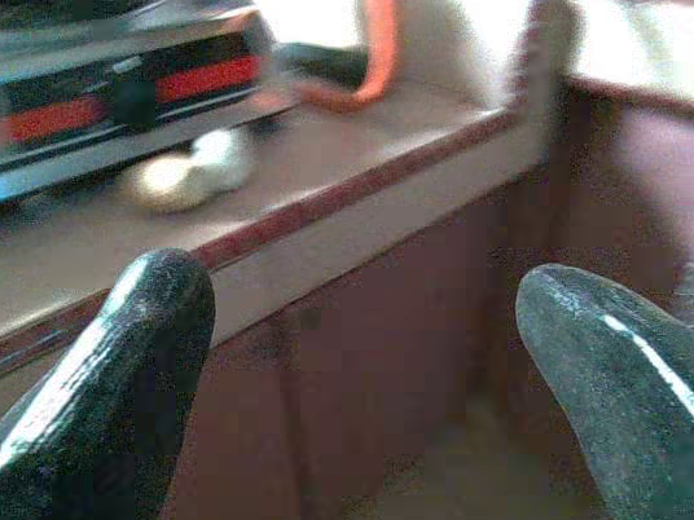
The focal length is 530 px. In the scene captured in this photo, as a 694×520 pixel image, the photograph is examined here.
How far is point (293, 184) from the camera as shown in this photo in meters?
0.38

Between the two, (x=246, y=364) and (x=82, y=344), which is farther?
(x=246, y=364)

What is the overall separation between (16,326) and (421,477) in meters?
0.73

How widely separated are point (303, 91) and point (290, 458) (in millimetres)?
401

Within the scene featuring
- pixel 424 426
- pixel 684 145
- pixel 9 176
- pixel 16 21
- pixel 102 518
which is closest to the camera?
pixel 102 518

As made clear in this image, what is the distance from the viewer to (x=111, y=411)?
61 millimetres

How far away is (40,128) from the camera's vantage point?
1.098ft

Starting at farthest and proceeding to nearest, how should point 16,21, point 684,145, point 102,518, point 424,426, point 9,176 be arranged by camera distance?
point 424,426
point 684,145
point 16,21
point 9,176
point 102,518

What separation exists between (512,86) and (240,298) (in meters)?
0.31

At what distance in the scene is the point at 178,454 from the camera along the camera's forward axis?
83 mm

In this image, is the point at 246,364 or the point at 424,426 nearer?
the point at 246,364

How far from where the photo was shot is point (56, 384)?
0.202 ft

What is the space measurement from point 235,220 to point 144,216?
0.06 meters

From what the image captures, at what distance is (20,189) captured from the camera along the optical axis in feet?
1.08

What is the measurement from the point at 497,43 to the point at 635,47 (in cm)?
11.0

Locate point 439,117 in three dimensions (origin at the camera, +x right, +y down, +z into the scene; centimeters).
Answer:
(8.2, -12.7, 46.4)

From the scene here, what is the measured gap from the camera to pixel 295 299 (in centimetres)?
38.6

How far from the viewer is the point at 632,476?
0.07 metres

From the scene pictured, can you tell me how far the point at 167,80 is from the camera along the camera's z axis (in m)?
0.38

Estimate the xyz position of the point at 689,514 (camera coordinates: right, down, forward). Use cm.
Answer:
(4.0, 3.0, 6.0)

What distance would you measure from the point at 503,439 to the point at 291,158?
69.1 cm

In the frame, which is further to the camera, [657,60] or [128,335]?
[657,60]

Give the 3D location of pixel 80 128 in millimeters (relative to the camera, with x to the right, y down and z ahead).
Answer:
(-177, -88, 348)
